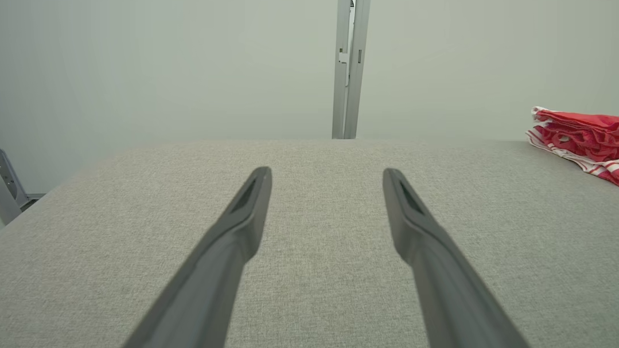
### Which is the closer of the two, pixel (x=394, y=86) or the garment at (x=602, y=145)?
The garment at (x=602, y=145).

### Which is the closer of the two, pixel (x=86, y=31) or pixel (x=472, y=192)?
Pixel (x=472, y=192).

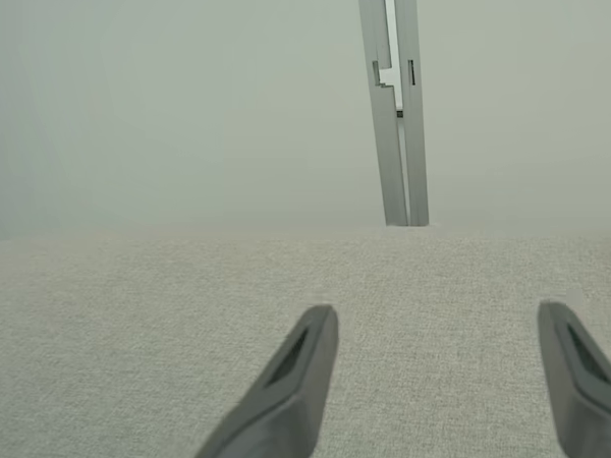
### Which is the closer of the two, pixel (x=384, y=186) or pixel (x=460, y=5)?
Pixel (x=460, y=5).

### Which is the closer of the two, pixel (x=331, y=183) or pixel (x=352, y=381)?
Pixel (x=352, y=381).

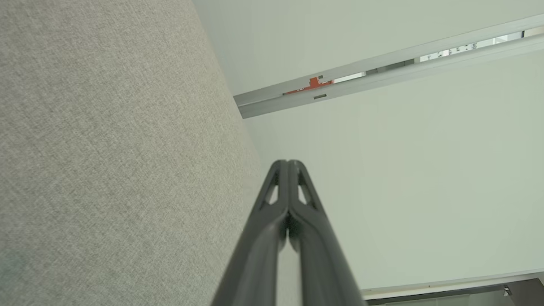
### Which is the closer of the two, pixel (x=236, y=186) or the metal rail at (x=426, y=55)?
Pixel (x=236, y=186).

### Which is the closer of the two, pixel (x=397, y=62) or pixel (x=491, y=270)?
Pixel (x=397, y=62).

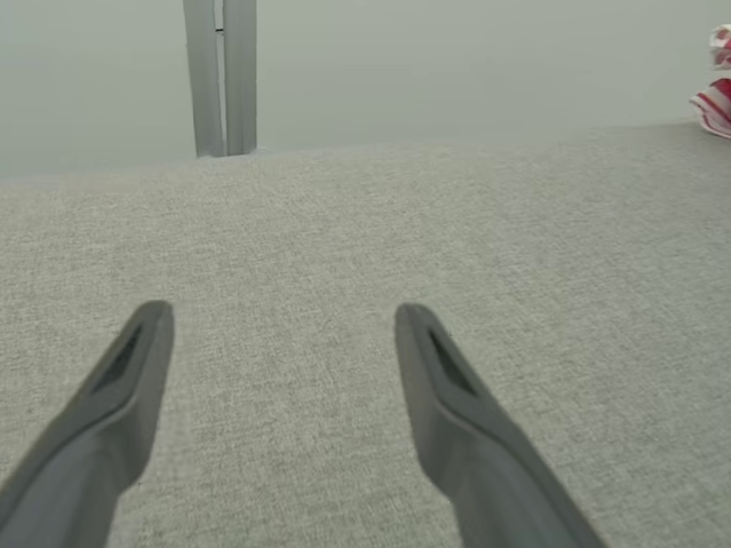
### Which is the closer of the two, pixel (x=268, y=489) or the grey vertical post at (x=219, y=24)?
Pixel (x=268, y=489).

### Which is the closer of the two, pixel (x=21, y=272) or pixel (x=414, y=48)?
Pixel (x=21, y=272).

